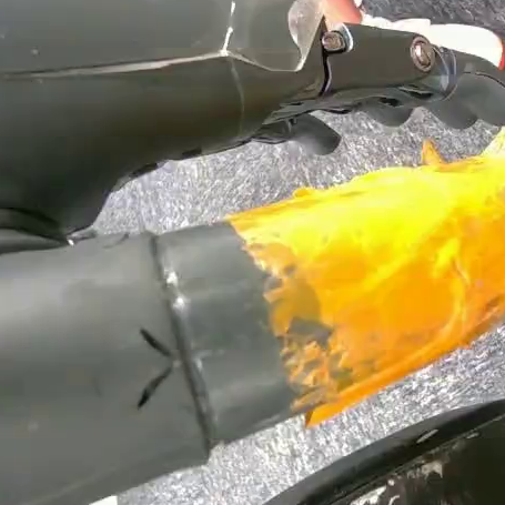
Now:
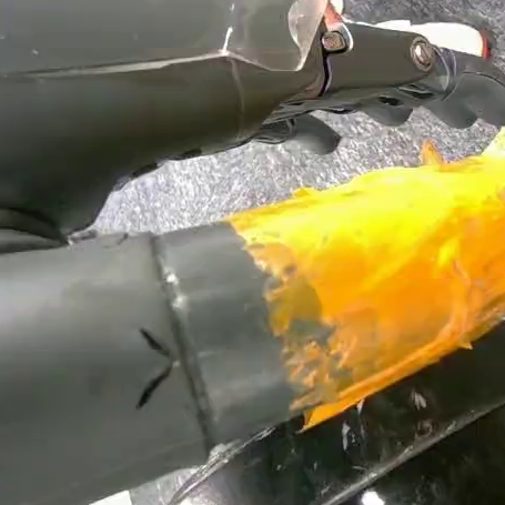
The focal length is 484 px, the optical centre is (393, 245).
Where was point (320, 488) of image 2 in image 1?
out of view
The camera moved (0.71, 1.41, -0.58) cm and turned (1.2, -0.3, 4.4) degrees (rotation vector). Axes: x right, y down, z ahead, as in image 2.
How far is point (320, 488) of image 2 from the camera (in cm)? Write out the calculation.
Same point in image 1: out of view, so can't triangulate
Depth ≈ 6.8 cm
